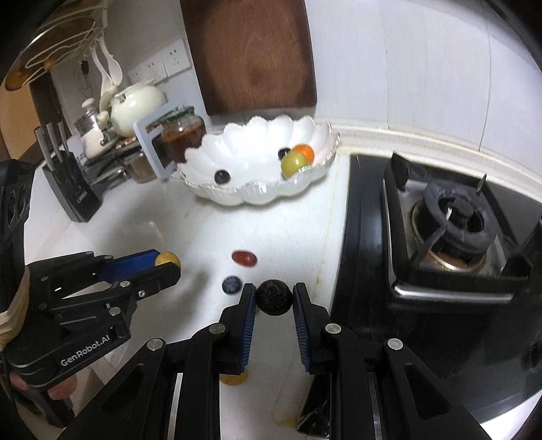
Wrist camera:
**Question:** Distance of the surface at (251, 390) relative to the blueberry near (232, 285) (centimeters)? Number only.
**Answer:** 11.2

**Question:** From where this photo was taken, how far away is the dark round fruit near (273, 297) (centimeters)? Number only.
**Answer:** 11.6

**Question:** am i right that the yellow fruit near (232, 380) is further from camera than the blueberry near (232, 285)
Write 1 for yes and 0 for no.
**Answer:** 0

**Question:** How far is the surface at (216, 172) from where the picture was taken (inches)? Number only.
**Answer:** 13.9

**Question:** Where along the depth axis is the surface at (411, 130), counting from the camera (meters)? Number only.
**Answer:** 0.341

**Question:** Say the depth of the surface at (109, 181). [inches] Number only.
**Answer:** 22.2

